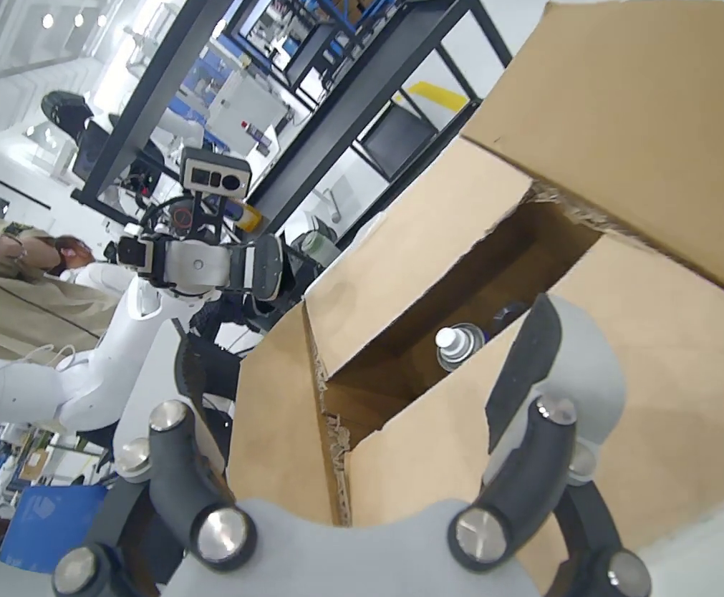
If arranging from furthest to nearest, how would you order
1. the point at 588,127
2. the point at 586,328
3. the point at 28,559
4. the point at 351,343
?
the point at 28,559
the point at 351,343
the point at 588,127
the point at 586,328

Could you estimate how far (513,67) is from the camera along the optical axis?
0.274 m

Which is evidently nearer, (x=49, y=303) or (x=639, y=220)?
(x=639, y=220)

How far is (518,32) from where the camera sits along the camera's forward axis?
1.777 m

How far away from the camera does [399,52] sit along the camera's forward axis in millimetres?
721

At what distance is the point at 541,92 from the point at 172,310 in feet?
1.553

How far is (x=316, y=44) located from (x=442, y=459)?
5.962 ft

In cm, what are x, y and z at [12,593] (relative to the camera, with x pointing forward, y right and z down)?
(35.7, -39.3, 33.3)

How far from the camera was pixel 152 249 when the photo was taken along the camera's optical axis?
29.1 centimetres

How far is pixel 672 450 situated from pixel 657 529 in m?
0.026

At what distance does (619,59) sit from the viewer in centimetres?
19.5

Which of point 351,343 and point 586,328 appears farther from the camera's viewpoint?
point 351,343

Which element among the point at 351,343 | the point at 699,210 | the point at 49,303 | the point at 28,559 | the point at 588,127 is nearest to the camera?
the point at 699,210

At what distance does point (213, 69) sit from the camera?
10.260 ft

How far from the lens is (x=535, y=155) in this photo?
8.86 inches

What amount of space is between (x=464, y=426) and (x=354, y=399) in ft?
0.464

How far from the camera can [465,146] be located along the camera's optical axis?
28.9 cm

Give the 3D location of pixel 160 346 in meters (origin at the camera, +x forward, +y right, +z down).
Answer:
(0.102, -0.060, 0.015)

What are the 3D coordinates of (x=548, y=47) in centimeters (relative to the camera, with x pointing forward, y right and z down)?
(24.8, 14.2, -19.1)

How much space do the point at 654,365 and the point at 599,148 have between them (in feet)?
0.425

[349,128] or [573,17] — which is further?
[349,128]

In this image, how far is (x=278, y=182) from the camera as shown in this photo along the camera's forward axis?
0.894 meters

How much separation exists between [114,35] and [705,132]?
20.487 ft
